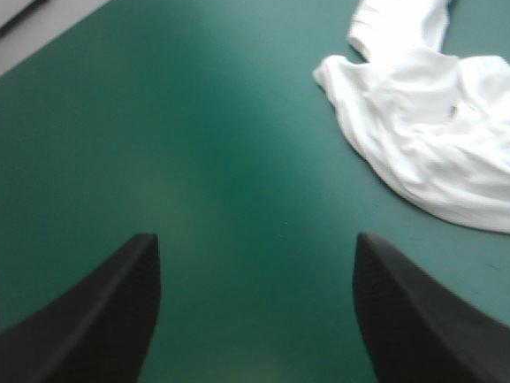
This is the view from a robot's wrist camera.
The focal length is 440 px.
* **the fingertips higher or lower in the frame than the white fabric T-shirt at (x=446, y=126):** lower
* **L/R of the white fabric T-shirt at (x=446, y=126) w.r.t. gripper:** right
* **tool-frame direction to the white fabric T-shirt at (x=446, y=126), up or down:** down
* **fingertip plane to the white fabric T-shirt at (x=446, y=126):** 29cm
